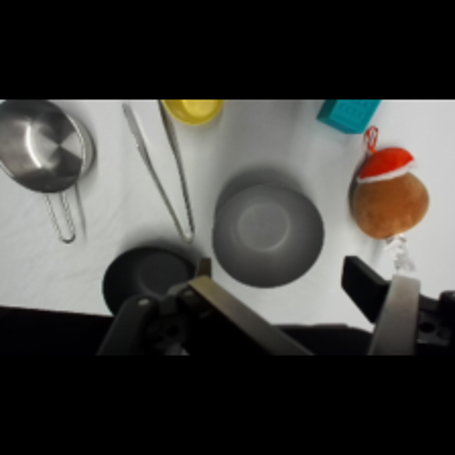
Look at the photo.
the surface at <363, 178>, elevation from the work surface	1.5 inches
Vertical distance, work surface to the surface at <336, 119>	1.9 inches
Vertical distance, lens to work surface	16.4 inches
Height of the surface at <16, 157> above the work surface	1.1 inches
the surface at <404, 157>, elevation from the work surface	1.5 inches
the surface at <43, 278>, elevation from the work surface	0.0 inches
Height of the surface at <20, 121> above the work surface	0.7 inches
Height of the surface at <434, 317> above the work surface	13.2 inches
